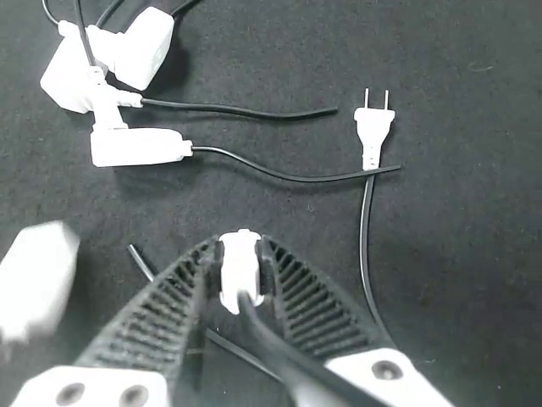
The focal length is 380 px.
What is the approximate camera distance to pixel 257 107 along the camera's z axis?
258mm

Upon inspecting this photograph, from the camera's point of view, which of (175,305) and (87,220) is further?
(87,220)

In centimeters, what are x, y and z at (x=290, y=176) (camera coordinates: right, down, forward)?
(1.5, -1.3, 24.0)

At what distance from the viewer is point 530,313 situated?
0.698 ft

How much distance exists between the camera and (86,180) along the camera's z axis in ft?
0.821

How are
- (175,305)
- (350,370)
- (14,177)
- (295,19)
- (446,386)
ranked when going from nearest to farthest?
(350,370)
(175,305)
(446,386)
(14,177)
(295,19)

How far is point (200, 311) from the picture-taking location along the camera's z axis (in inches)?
3.81

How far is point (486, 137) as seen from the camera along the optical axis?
0.242 m

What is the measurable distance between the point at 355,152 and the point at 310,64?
7.1 cm

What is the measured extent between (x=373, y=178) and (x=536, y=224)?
97 millimetres

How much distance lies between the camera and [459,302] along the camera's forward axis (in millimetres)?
217

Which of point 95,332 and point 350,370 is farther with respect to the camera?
point 95,332

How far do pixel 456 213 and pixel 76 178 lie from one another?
0.239 m

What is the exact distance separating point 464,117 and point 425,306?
0.122m

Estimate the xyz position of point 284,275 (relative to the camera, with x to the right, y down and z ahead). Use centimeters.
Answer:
(0.5, 2.2, 11.2)

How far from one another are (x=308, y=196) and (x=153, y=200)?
98mm

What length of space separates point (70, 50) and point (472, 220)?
0.876 ft

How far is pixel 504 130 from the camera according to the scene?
243 mm

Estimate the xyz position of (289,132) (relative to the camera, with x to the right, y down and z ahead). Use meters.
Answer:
(0.015, -0.043, 0.251)

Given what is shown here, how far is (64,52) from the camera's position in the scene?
24.4 centimetres

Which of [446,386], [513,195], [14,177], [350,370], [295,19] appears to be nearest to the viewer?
[350,370]

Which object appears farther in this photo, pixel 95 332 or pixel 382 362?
pixel 95 332

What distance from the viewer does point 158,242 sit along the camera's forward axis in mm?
236
